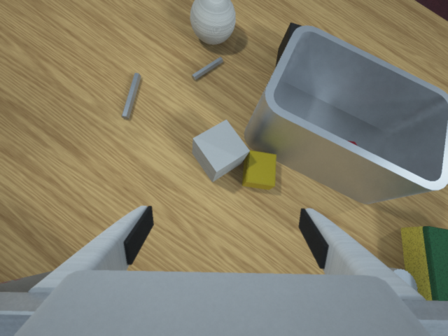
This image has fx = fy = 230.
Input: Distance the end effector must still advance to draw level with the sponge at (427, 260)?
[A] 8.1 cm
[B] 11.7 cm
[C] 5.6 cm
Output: A
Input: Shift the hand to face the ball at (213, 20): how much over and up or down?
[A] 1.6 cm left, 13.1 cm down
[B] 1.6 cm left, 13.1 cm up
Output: B
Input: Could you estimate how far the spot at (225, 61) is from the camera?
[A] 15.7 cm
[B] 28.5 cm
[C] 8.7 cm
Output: B
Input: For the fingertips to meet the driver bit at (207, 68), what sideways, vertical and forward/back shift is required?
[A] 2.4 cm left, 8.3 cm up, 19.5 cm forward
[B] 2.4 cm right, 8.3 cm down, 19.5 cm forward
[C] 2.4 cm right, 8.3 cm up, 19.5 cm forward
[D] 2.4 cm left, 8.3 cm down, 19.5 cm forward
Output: A
